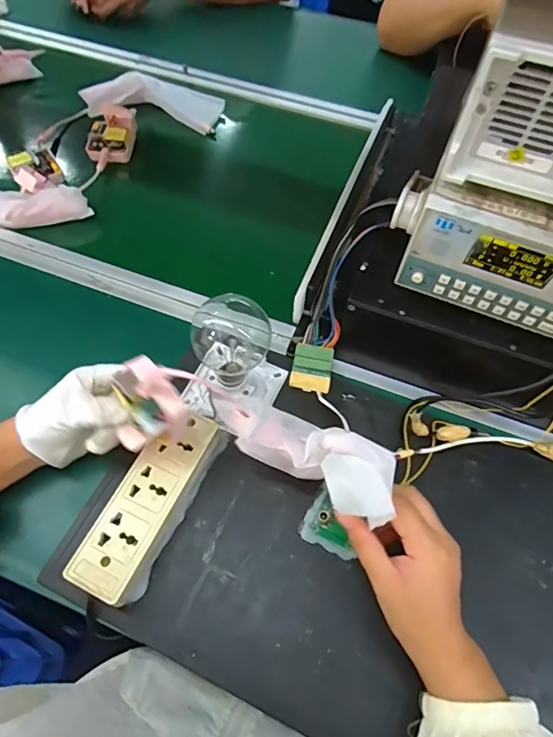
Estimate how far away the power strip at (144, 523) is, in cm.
41.5
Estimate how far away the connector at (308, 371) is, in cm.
48.8
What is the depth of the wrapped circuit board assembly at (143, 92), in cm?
71.0
